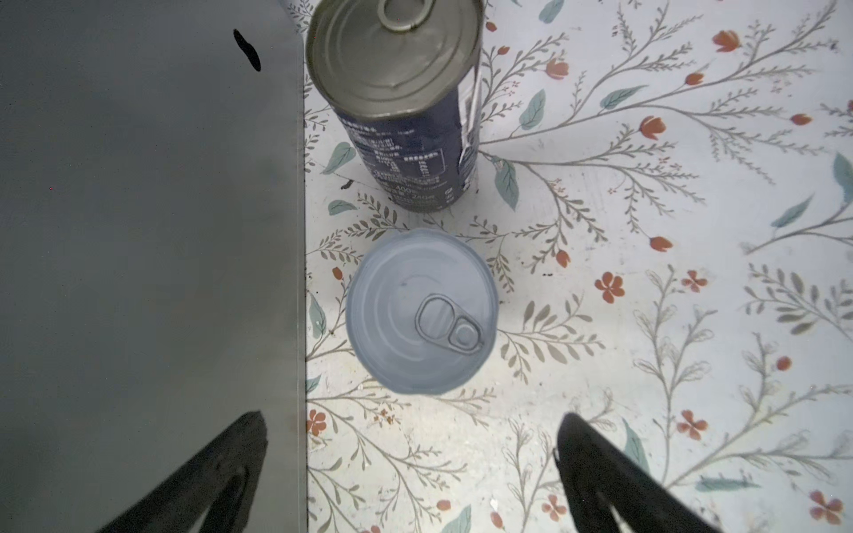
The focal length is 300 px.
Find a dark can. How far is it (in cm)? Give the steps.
Position in the image: (392, 54)
Endpoints: (331, 106), (480, 106)
Size in pixels = 480 - 331 = 149 px
Real size ≈ 6.3 cm
Distance from the camera = focal length · real size / size in pixels = 300 · 6.3 / 149 = 12.7 cm
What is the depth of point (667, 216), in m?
0.19
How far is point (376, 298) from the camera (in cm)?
15.1
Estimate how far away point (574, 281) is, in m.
0.19
